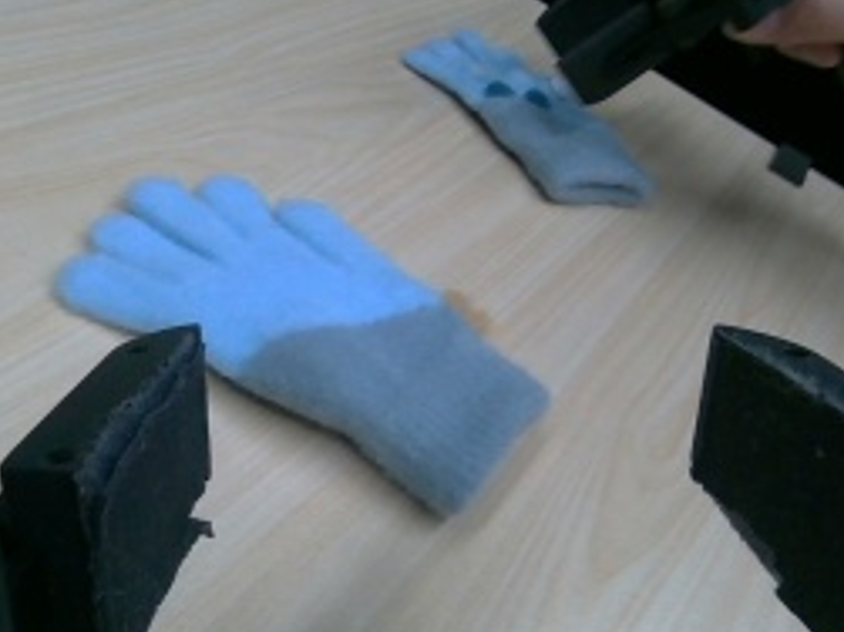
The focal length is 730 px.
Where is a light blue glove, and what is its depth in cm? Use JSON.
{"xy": [334, 334], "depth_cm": 19.6}
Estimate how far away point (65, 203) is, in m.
0.215
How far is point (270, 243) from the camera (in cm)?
22.0
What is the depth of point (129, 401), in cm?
7.6
